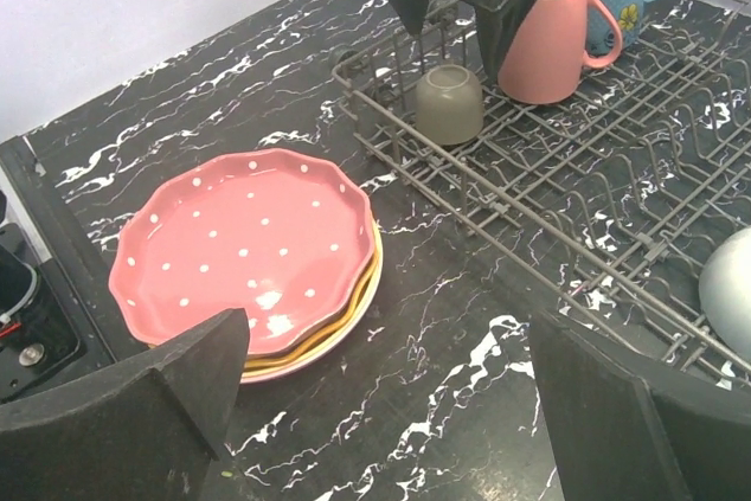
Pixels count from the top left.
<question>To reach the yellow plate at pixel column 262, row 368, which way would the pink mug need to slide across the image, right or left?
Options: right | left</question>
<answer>left</answer>
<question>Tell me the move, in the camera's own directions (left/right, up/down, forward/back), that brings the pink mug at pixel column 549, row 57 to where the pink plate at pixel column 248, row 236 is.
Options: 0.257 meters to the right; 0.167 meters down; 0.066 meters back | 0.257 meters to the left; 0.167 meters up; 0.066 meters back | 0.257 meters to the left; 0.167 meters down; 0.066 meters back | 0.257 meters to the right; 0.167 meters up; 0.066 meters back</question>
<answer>0.257 meters to the left; 0.167 meters down; 0.066 meters back</answer>
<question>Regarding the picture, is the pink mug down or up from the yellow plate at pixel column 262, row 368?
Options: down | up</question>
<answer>up</answer>
